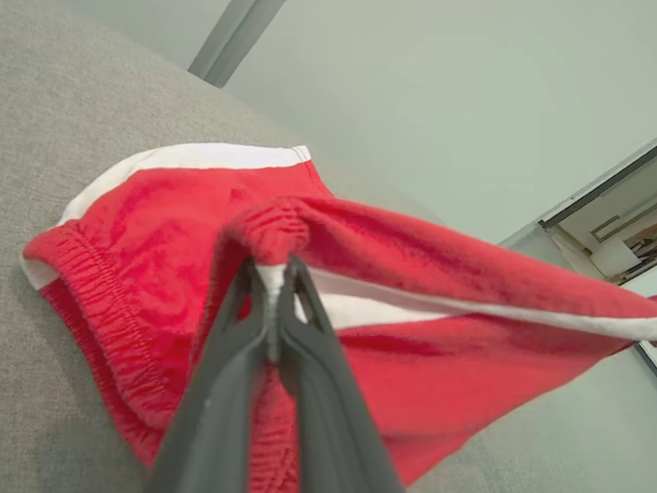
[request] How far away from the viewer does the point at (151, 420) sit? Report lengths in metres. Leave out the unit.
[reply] 0.150
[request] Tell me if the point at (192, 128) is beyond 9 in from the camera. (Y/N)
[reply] Y
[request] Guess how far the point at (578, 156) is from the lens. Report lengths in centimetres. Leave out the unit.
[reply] 117.1
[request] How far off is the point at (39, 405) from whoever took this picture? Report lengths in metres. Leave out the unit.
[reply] 0.137
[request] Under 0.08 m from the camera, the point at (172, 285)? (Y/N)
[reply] N
